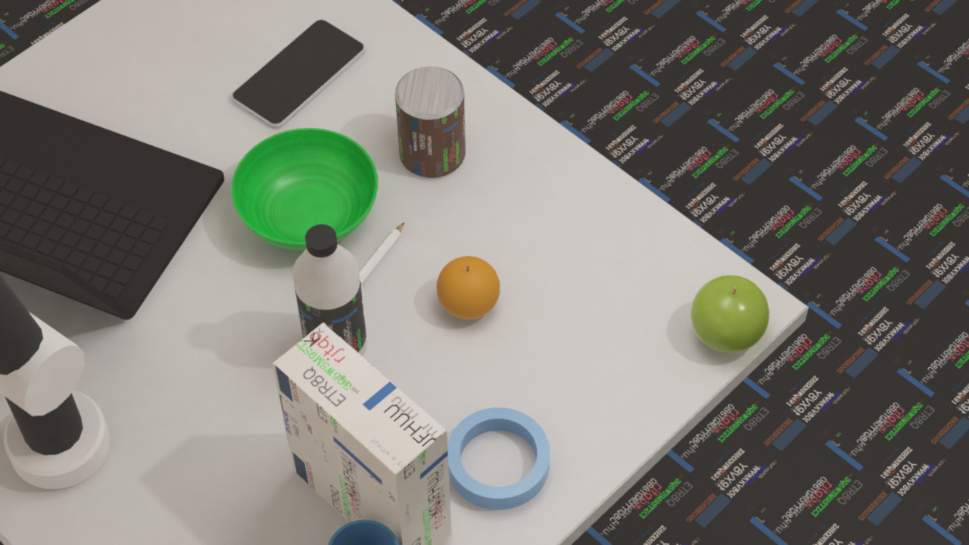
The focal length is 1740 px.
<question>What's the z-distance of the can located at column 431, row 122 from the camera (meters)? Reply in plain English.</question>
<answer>The distance from the camera to the can located at column 431, row 122 comes out to 1.8 meters.</answer>
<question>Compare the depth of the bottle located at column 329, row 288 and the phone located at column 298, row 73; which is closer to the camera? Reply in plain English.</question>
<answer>Between the phone located at column 298, row 73 and the bottle located at column 329, row 288, the nearer to the camera turns out to be the bottle.</answer>
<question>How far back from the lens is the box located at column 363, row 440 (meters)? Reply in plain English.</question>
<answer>Relative to the camera, the box located at column 363, row 440 sits at a depth of 1.5 meters.</answer>
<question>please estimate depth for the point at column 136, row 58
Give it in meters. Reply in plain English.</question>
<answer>The distance from the camera to the point at column 136, row 58 is 2.0 meters.</answer>
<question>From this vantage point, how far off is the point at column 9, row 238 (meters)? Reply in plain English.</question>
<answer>Seen from the camera, the point at column 9, row 238 lies at a depth of 1.9 meters.</answer>
